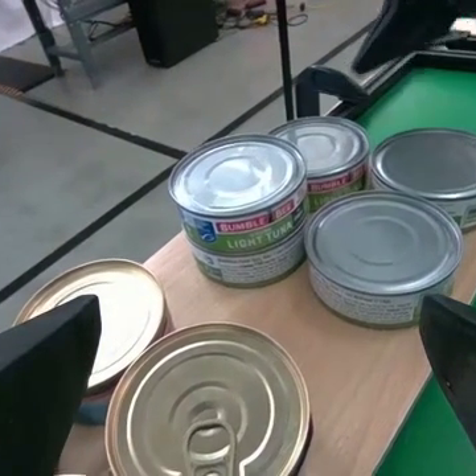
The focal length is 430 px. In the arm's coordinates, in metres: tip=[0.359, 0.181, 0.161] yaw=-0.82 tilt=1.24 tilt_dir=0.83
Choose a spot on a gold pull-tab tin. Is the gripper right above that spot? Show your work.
Gold pull-tab tin: pixel (212, 405)
Spot straight below the gripper: (298, 458)
Offset right in the image ~ -0.034 m
Offset up in the image ~ 0.025 m
Image right, in the arm's axes = (cos(yaw), sin(yaw)) = (cos(-0.82), sin(-0.82)) = (0.682, -0.731)
Image up, in the arm's axes = (-sin(yaw), cos(yaw)) = (0.731, 0.682)
Move = offset right * image right + offset up * image up = -0.034 * (0.682, -0.731) + 0.025 * (0.731, 0.682) = (-0.005, 0.042) m
Goal = tip + move = (0.359, 0.181) + (-0.005, 0.042) = (0.354, 0.223) m
Length of the move = sqrt((-0.005)**2 + 0.042**2) = 0.042 m
Lined up (within 0.02 m)? 0.042 >= 0.02, so no
